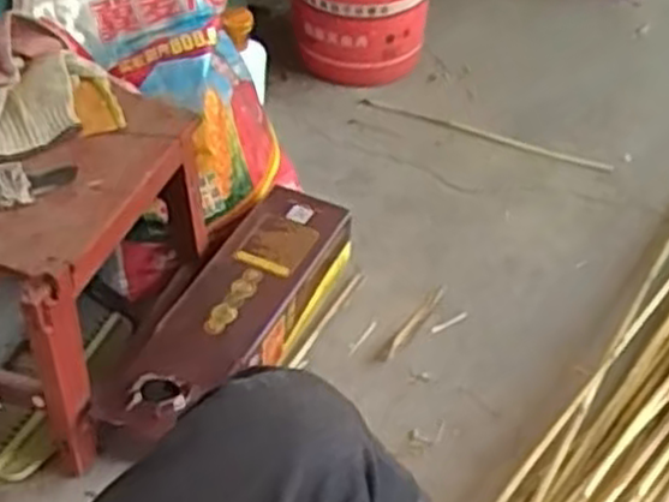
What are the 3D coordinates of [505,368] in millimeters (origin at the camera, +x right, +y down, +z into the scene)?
(213, 146, 1128)

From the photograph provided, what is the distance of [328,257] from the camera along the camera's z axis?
3.815ft

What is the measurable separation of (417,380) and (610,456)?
0.850 feet

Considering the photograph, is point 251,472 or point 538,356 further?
point 538,356

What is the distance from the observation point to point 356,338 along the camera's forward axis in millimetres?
1159

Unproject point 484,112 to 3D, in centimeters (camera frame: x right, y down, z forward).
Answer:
(24.0, -22.2, 143.0)

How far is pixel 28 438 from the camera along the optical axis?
3.398 feet

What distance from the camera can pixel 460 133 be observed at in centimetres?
141.6

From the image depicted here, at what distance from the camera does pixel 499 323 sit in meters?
1.187

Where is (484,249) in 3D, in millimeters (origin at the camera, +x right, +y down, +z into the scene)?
(213, -2, 1278)

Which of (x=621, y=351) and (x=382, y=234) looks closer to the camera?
(x=621, y=351)

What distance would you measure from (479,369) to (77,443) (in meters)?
0.477

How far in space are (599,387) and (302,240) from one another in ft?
1.309

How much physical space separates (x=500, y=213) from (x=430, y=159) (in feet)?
0.482

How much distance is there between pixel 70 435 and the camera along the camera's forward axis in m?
0.981

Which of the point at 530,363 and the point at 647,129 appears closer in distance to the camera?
the point at 530,363

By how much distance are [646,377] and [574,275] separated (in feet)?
0.738

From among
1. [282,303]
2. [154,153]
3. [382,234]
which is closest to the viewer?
[154,153]

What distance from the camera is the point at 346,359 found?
114.0 cm

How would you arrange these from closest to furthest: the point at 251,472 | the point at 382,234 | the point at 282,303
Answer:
the point at 251,472
the point at 282,303
the point at 382,234

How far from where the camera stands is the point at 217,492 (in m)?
0.475

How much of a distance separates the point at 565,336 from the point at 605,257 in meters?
0.159

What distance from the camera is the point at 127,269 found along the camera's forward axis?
117.4 cm
